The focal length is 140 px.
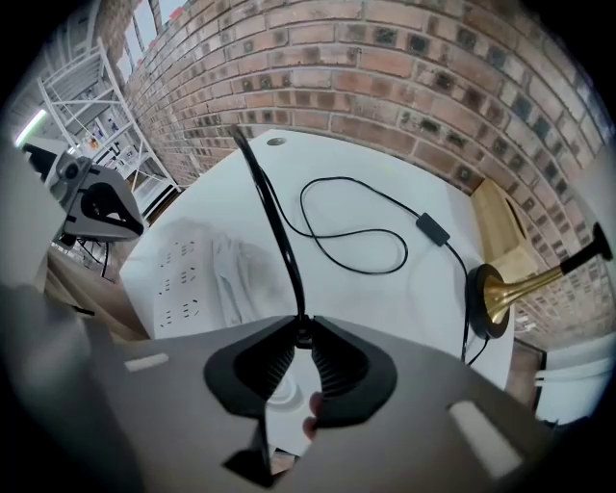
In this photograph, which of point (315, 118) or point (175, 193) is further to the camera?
point (175, 193)

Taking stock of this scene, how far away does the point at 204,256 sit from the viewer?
0.542ft

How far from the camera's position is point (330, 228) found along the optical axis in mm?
213

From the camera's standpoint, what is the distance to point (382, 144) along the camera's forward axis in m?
0.32

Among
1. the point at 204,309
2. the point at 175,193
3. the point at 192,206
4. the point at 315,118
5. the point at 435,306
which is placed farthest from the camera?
the point at 175,193

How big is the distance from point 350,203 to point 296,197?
0.09 m

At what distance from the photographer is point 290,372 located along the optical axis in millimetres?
123

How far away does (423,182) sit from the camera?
28.0cm

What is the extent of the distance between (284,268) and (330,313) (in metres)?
0.08

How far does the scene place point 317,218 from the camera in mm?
224

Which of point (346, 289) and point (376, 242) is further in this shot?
point (376, 242)

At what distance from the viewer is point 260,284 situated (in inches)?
6.63

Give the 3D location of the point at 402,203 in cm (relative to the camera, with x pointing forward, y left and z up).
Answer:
(24.2, -18.0, 7.9)

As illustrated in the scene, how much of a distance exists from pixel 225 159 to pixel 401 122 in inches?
18.08

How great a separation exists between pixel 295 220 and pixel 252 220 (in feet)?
0.23

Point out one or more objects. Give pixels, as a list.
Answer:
- black lamp cord [297,231]

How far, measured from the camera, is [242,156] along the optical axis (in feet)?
1.08

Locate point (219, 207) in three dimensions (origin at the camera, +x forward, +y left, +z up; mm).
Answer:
(239, 161, 69)
